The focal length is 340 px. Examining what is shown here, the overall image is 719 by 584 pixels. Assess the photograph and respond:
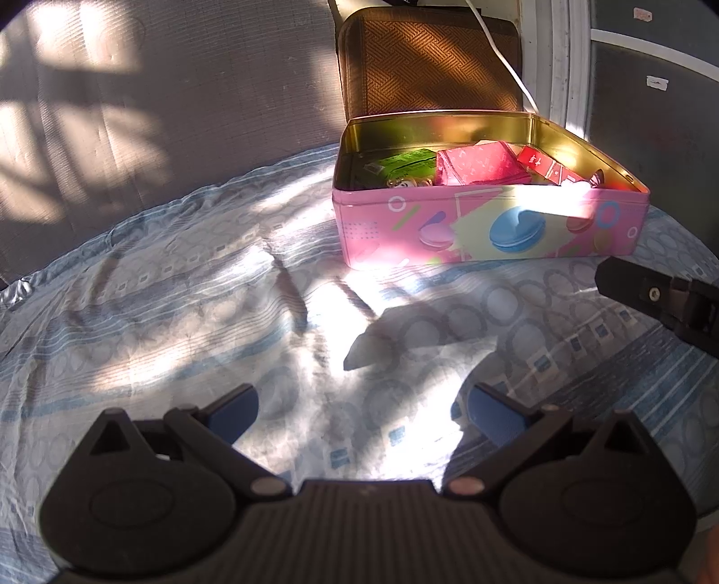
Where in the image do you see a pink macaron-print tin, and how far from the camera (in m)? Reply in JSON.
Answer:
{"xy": [490, 229], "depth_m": 0.250}

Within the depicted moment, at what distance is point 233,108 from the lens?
0.394 metres

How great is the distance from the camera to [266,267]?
297 mm

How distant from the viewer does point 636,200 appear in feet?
0.713

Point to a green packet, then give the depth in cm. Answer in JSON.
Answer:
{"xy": [405, 164], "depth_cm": 37.5}

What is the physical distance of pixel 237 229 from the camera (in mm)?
368

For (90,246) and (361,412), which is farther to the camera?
(90,246)

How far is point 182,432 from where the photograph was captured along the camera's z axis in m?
0.075

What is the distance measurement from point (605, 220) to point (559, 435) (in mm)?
255

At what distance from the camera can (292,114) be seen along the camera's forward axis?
1.422ft

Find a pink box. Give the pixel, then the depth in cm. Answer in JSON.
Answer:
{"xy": [481, 164], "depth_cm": 33.8}

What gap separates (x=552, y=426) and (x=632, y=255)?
0.300 metres

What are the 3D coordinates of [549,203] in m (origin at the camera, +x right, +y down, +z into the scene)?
(0.144, -0.083, 0.228)

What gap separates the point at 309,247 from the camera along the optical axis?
1.029ft

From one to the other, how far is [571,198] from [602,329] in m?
0.106

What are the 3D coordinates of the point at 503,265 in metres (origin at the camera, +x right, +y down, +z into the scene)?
(0.115, -0.036, 0.264)

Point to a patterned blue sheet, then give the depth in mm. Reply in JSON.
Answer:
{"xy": [180, 315], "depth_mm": 266}

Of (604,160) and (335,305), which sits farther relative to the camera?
(604,160)

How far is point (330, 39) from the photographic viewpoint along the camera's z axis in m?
0.369

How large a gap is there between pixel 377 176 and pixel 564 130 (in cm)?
27.8

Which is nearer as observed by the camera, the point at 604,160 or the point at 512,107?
the point at 604,160
